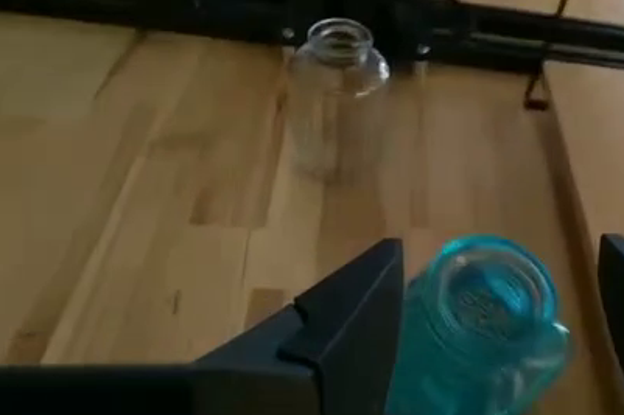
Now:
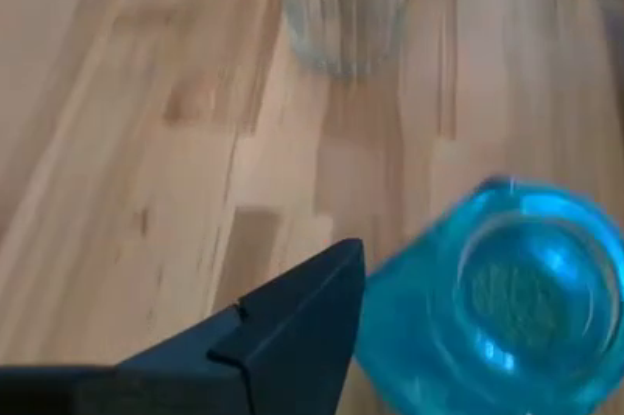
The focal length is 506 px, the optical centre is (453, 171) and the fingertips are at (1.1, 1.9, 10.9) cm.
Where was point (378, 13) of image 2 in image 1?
[365, 135]
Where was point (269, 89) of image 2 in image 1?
[275, 196]
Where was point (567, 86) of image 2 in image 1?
[512, 184]
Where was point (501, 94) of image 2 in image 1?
[462, 191]
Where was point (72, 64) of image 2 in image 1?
[117, 180]
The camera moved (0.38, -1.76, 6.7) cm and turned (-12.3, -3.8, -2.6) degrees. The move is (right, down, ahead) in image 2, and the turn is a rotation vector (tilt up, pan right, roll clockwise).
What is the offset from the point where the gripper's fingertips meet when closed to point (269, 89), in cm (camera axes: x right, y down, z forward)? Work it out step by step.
Match in image 1: (275, 196)
Lens distortion: small
Without the rotation = (275, 196) rotated by (12.3, 3.8, 2.6) degrees = (311, 80)
Disparity in x = 311 - 269 = 42 px
Pixels from centre = 311 - 453 = -142 px
Depth = (focal length * move right - pixels from centre * move ahead) / disparity = (506 * 0.38 - (-142) * 6.7) / 42 = (192.28 - (-951.4)) / 42 = 1143.68 / 42 = 27.2 cm
Right of the camera = (x - centre x) * depth / focal length = (269 - 453) * 27.2 / 506 = -9.9 cm
Down from the camera = (y - centre y) * depth / focal length = (89 - 171) * 27.2 / 506 = -4.4 cm
Offset = (right, down, depth) - fingertips = (-9.9, -4.4, 27.2) - (1.1, 1.9, 10.9) = (-11.0, -6.3, 16.3) cm
Would the fingertips close on that exact spot? no
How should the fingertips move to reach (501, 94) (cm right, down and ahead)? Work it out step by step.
Match in image 1: (462, 191)
Lens distortion: small, but the parallax is too slight for a reliable depth
Depth ~ 28.4 cm
Right of the camera = (x - centre x) * depth / focal length = (501 - 453) * 28.4 / 506 = 2.7 cm
Down from the camera = (y - centre y) * depth / focal length = (94 - 171) * 28.4 / 506 = -4.3 cm
Offset = (right, down, depth) - fingertips = (2.7, -4.3, 28.4) - (1.1, 1.9, 10.9) = (1.6, -6.2, 17.5) cm
Would the fingertips close on that exact spot? no
